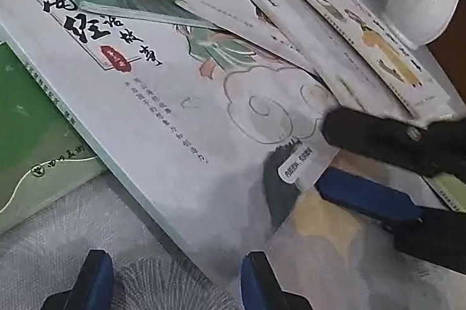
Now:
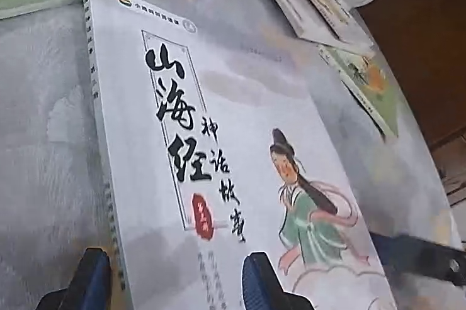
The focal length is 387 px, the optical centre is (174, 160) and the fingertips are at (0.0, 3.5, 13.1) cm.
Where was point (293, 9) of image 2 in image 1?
[354, 98]
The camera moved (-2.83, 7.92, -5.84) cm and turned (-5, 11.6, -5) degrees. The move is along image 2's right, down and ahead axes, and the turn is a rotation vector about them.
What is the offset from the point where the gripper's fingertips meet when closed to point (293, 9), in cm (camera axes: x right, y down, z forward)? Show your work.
Same point in image 1: (354, 98)
Lens distortion: too large to triangulate
Estimated depth ≈ 30.2 cm
Right of the camera ≈ 10.2 cm
Down from the camera ≈ -13.0 cm
From the fingertips = (right, down, depth) − fingertips = (10.2, -13.0, 30.2) − (0.0, 3.5, 13.1) = (10.2, -16.5, 17.1) cm
Between the fingers? no
